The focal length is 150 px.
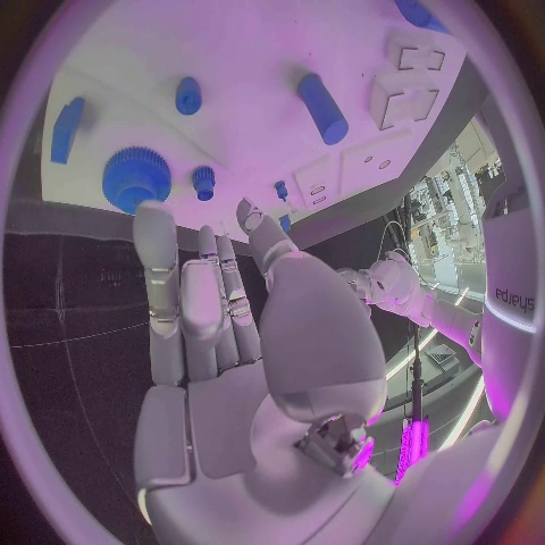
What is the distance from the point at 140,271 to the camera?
540 millimetres

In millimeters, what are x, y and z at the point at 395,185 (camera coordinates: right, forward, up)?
(326, 281, 173)

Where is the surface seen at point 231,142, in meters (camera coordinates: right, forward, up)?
(-0.028, 0.100, 0.080)

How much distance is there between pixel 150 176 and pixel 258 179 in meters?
0.118

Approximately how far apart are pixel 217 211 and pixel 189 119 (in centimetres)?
13.7

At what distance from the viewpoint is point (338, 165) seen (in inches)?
6.98

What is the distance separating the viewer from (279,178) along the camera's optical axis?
18.1cm

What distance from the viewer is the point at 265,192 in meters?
0.200

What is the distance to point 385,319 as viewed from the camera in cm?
101.7

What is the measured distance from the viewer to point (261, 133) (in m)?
0.102

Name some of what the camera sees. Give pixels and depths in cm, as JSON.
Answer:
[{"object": "blue gear", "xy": [137, 177], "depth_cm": 8.3}]

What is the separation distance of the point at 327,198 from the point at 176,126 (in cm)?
25.0

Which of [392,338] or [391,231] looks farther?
[392,338]

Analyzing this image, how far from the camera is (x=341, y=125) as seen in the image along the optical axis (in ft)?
0.203

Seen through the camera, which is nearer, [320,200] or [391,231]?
[320,200]

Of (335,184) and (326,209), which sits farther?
(326,209)

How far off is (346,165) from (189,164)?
19.1 centimetres

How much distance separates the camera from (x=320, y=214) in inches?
13.40
